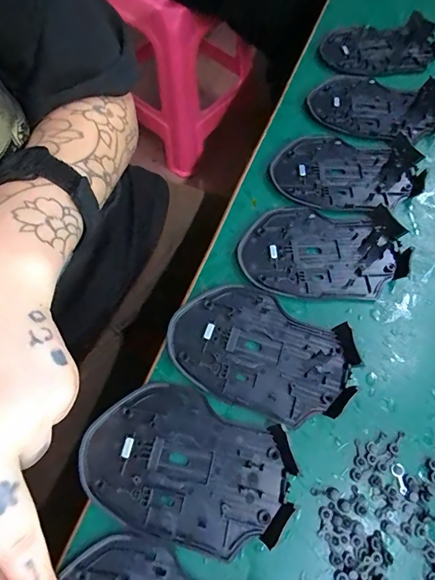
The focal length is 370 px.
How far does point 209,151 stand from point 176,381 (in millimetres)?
1290

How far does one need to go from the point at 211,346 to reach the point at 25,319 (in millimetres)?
107

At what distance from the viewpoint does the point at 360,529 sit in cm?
19.8

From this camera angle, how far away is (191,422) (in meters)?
0.220

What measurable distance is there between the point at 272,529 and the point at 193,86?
1.077 m

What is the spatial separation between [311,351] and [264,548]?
11.0 centimetres

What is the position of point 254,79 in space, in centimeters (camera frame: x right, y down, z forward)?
(11.2, -64.0, 111.1)

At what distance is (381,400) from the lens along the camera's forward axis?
227mm

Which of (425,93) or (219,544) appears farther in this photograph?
(425,93)

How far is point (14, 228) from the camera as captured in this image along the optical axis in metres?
0.201

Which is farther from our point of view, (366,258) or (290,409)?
(366,258)

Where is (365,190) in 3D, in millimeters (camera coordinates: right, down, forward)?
(118, -79, 290)

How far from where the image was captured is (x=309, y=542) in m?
0.199

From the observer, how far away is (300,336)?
0.796 feet

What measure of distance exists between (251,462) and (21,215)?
18.7cm

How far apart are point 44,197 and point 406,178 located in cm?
26.4

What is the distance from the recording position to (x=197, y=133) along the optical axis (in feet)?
3.679

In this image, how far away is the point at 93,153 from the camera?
0.266 metres

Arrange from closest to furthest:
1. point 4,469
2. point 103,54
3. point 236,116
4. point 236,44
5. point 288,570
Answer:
point 4,469
point 288,570
point 103,54
point 236,44
point 236,116

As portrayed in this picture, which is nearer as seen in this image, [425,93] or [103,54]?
[103,54]

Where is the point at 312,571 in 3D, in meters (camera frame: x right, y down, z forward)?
(0.049, 0.144, 0.194)

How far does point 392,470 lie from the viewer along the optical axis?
0.686ft

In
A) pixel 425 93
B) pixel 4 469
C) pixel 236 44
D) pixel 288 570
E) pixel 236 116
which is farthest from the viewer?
pixel 236 116
